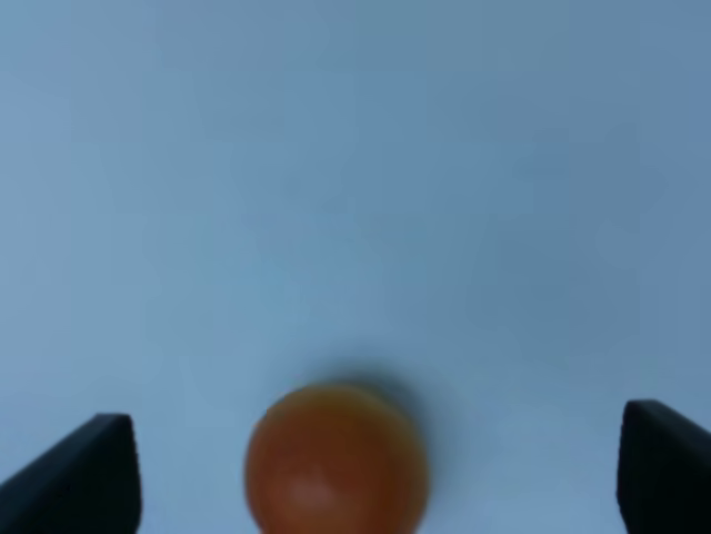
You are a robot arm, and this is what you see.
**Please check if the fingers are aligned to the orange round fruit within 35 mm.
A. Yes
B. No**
B. No

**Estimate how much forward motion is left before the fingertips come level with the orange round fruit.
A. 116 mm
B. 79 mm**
B. 79 mm

